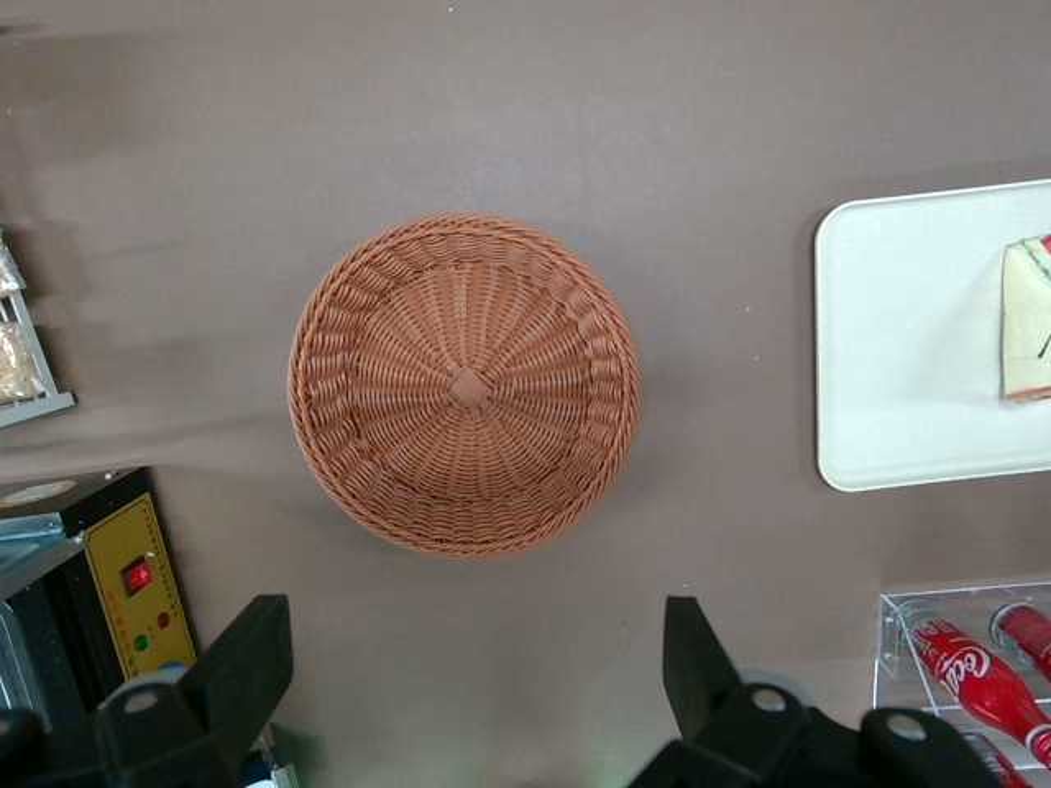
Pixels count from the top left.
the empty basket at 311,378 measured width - 29.1 centimeters.
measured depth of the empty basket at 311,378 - 53.8 centimeters.
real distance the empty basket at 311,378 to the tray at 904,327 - 52.7 centimeters.
